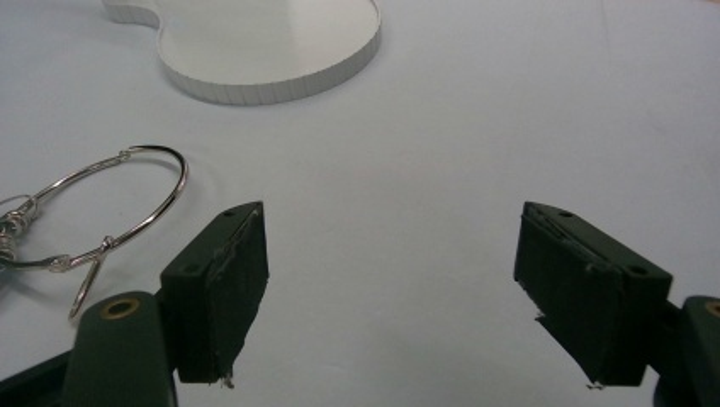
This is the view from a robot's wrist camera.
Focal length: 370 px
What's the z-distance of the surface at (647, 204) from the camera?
Roughly 7.2in from the viewpoint.
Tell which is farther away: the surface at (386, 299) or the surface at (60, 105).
The surface at (60, 105), by depth.
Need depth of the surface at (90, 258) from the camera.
Roughly 5.9in.
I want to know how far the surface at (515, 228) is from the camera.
Depth: 6.9in.
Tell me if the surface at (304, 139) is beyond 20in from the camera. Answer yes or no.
No.
